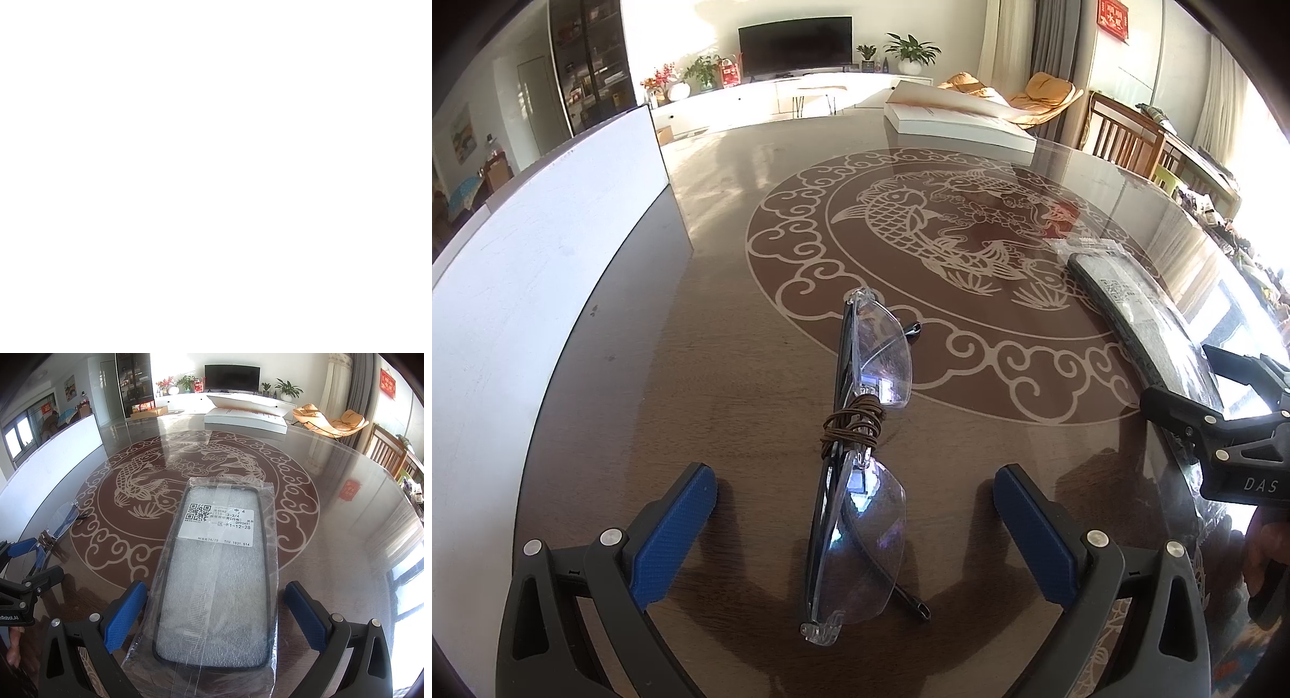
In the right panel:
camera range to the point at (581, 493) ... 10.4 centimetres
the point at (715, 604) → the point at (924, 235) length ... 22.2 centimetres
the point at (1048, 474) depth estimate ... 11.2 centimetres
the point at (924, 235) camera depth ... 19.7 centimetres
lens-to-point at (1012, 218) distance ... 21.8 centimetres
